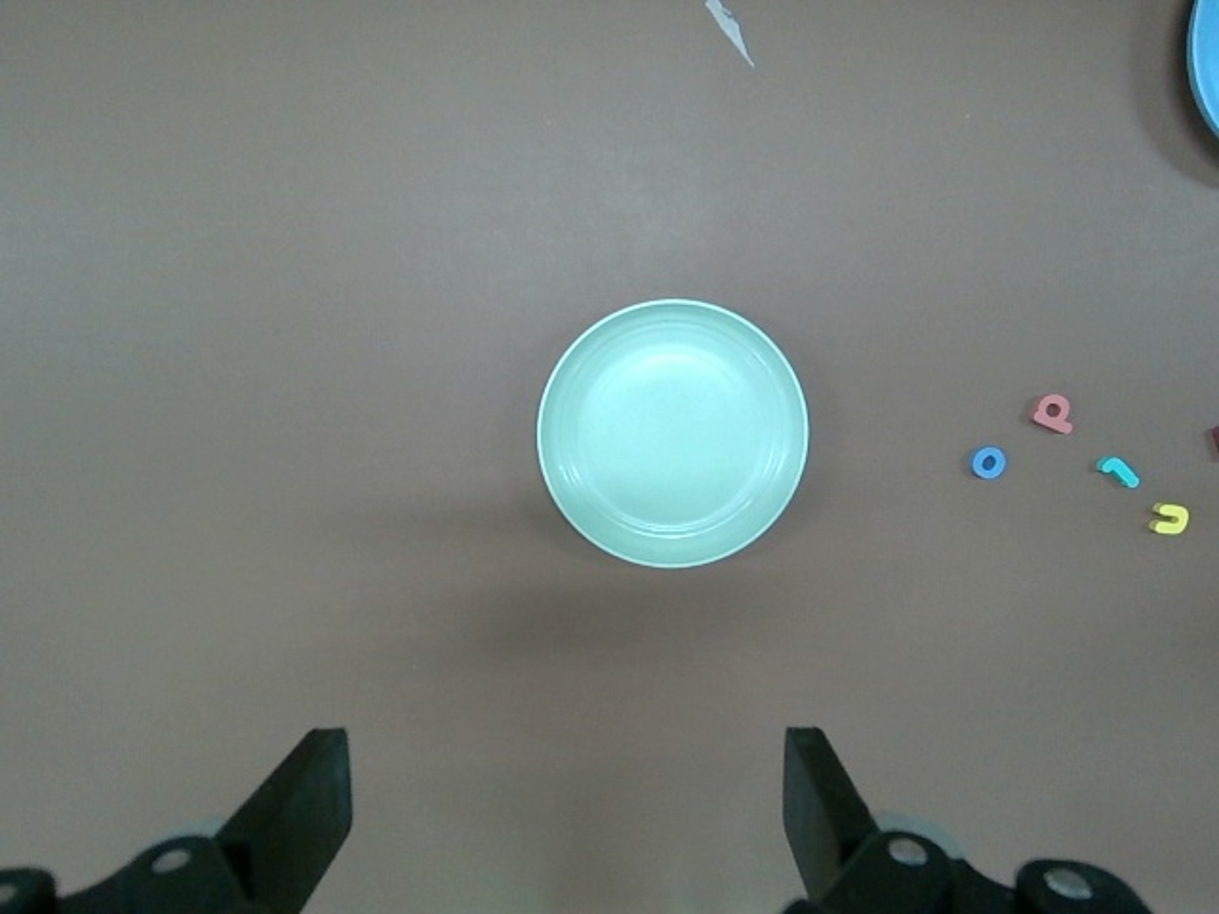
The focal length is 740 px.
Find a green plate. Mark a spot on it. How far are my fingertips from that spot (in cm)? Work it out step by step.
Where the fingertips would meet: pixel (569, 744), depth ≈ 16.4 cm
Green plate: pixel (671, 435), depth ≈ 55.9 cm
Ahead = object depth - fingertip depth = 55.9 - 16.4 = 39.5 cm
Right of the fingertips ≈ 5.3 cm
Down from the fingertips ≈ -8.5 cm
Straight-line distance = sqrt(ahead^2 + right^2 + down^2) = sqrt(39.5^2 + 5.3^2 + (-8.5)^2) = 40.8 cm
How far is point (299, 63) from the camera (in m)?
0.513
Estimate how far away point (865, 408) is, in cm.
56.1
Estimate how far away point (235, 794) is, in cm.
60.9
